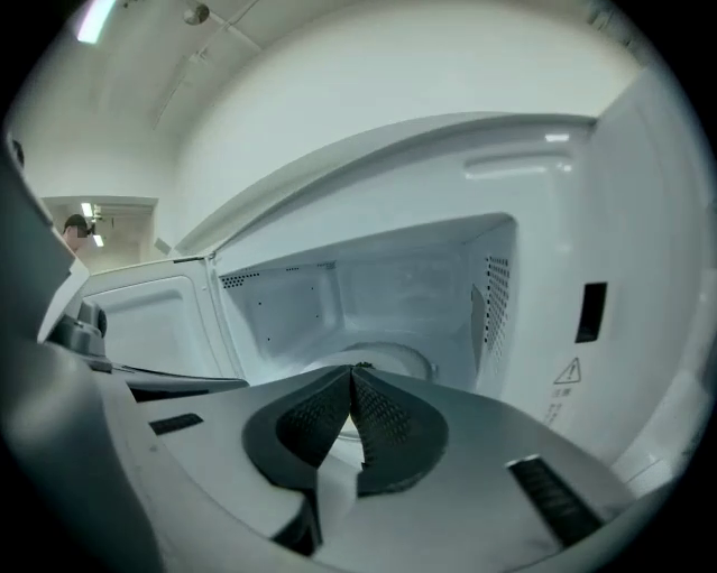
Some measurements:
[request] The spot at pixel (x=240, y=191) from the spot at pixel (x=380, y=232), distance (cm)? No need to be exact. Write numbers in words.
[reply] One hundred twenty centimetres
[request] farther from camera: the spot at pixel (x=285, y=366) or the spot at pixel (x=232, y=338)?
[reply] The spot at pixel (x=285, y=366)
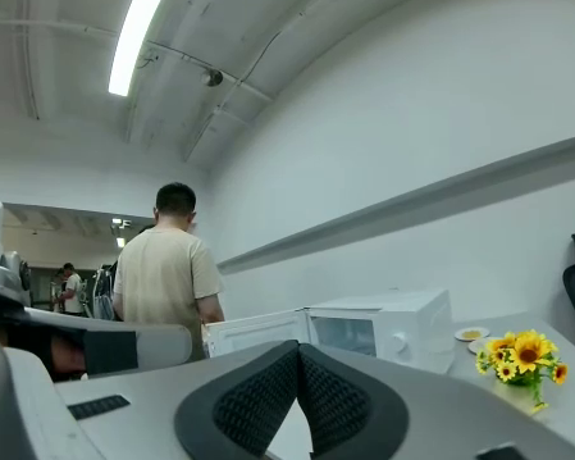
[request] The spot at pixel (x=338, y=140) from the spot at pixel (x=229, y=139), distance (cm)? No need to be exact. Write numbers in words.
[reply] One hundred ninety-nine centimetres
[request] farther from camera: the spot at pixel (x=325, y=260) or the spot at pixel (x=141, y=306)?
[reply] The spot at pixel (x=325, y=260)
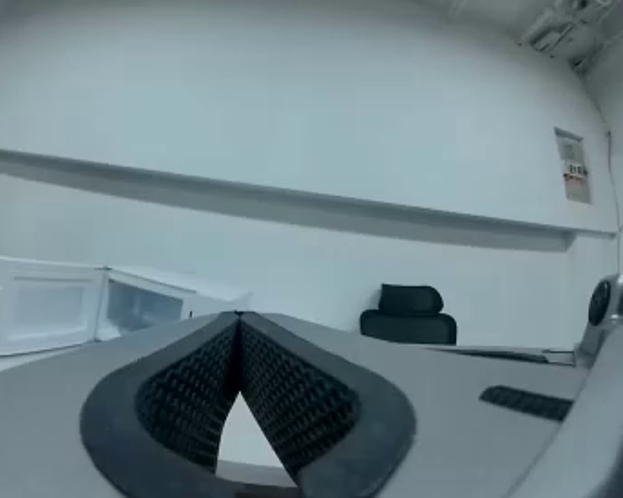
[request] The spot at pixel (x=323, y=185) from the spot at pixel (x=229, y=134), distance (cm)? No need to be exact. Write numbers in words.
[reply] Fifty-seven centimetres
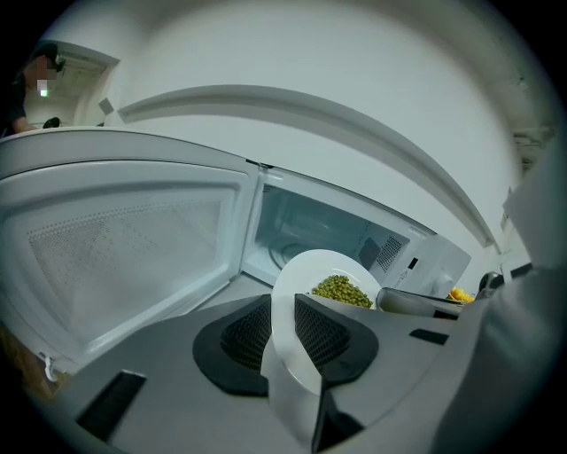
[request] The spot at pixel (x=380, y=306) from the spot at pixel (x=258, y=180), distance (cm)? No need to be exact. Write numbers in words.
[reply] Twenty-seven centimetres
